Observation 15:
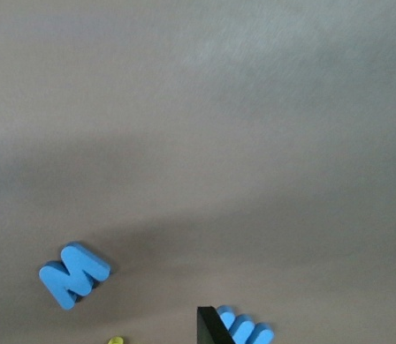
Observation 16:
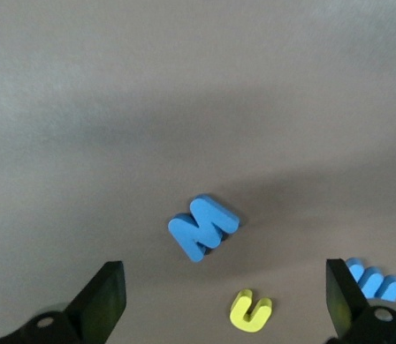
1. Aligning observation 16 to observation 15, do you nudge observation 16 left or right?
Left
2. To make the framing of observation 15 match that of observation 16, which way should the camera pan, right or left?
Left
